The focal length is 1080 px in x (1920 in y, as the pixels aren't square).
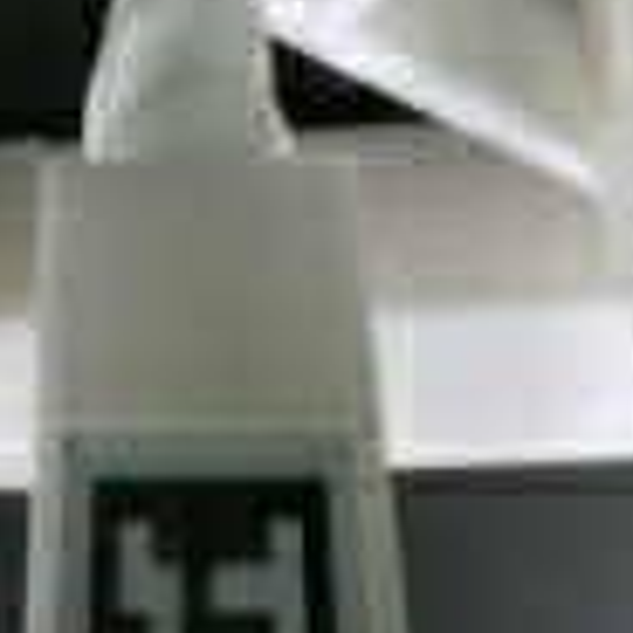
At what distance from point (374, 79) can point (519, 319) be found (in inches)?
1.49

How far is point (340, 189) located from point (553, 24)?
108mm

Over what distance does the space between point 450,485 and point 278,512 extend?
0.541 feet

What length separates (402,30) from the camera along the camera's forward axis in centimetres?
16.9

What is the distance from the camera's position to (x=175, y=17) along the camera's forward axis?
0.341 feet

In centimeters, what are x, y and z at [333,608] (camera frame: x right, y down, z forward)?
(0.1, 1.2, 7.8)

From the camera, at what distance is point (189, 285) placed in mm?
87

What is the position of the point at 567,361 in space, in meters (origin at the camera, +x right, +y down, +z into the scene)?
(0.041, 0.004, 0.191)

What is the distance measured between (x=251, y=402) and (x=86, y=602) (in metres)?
0.016

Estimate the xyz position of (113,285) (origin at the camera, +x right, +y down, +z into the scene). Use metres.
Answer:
(-0.016, -0.001, 0.087)

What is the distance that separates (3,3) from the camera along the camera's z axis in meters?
0.185

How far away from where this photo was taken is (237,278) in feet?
0.290

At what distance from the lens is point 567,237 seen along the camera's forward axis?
0.193 m

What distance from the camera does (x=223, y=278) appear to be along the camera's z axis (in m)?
0.088

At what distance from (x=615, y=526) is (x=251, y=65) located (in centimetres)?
16.9

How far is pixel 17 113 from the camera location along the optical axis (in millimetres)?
193

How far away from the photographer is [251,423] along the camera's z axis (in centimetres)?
8.3
